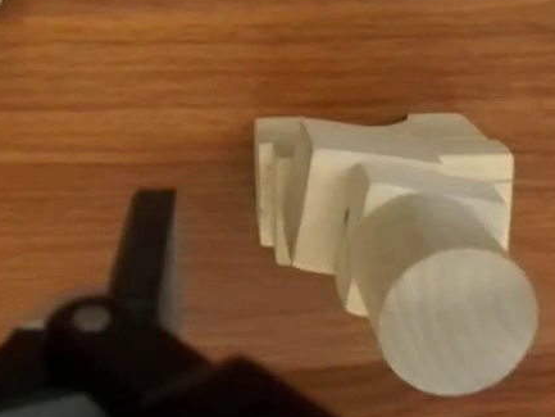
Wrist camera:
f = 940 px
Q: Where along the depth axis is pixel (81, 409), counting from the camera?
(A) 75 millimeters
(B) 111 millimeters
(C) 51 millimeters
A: (B)
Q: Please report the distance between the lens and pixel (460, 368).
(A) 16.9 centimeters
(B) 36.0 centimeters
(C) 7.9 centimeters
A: (A)
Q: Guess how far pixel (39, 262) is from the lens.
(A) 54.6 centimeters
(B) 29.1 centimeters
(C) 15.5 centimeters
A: (B)
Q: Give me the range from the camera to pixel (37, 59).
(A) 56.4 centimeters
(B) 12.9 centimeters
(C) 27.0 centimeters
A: (C)
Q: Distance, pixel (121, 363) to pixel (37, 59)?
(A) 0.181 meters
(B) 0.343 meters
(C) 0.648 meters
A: (A)
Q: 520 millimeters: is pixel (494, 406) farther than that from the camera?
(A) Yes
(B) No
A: (B)
